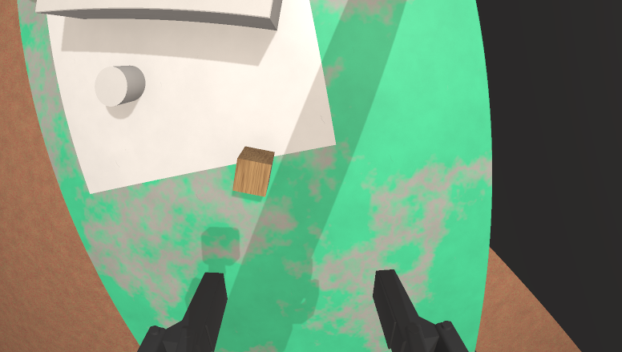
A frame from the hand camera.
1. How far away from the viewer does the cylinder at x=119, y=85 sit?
Its depth is about 0.276 meters.
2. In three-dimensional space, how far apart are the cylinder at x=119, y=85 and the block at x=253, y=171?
~0.159 meters
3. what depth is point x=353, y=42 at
It's about 0.314 meters away.
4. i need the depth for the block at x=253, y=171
Maybe 0.304 meters.
